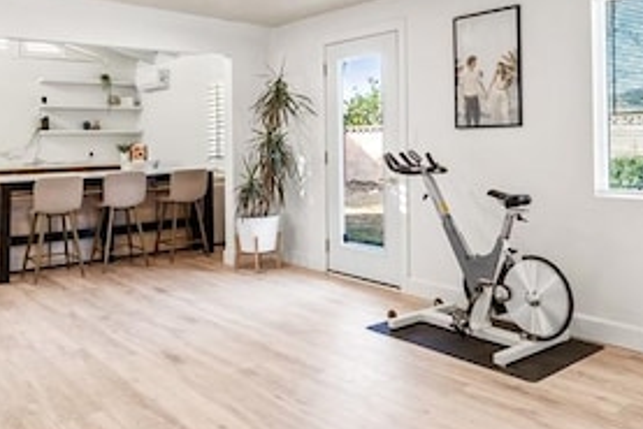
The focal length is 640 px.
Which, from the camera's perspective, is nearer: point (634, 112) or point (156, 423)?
point (156, 423)

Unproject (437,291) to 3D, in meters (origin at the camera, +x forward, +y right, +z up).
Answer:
(4.97, 0.89, -0.56)

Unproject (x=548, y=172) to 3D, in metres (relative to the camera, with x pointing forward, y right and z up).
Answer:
(4.10, 1.48, 0.28)

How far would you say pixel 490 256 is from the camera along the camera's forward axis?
4.02 m

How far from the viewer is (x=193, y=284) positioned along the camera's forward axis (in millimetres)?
5701

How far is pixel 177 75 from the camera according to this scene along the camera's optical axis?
864cm

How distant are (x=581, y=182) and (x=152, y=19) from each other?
3.91 metres

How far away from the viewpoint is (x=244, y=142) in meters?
6.45

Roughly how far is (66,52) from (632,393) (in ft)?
27.8

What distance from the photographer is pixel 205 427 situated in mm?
2927

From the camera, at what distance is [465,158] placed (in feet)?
15.2

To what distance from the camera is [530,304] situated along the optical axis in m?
3.97

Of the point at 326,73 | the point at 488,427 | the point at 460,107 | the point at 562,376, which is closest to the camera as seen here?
the point at 488,427

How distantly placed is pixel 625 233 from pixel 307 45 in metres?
3.46

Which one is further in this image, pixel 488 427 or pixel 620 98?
pixel 620 98

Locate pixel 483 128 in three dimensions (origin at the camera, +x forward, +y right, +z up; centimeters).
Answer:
(445, 116, 62)

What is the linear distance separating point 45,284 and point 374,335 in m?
3.18

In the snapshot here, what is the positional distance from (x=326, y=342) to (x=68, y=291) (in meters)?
2.58

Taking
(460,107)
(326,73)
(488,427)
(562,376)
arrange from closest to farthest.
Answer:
(488,427) → (562,376) → (460,107) → (326,73)

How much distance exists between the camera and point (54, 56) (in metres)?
9.05

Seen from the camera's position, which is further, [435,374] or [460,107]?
[460,107]

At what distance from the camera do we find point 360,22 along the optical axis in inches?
211

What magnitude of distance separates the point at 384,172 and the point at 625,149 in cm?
206
